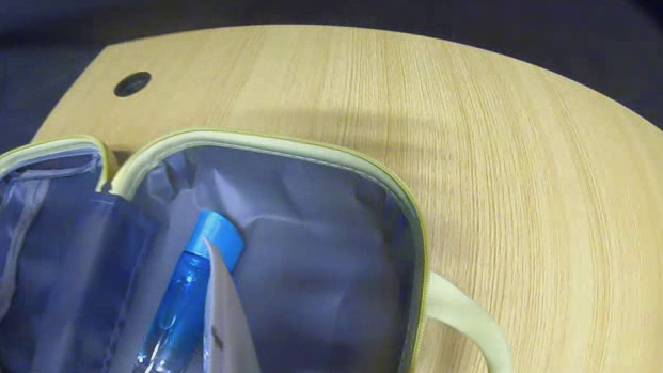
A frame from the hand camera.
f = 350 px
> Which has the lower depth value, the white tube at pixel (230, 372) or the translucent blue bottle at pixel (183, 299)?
The white tube.
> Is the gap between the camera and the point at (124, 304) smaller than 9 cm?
No.
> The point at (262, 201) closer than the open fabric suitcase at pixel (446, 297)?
No.
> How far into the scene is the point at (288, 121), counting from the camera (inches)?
Around 13.3 in.
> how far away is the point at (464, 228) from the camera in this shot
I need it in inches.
Around 10.9 in.
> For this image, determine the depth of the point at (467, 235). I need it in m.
Around 0.275 m.
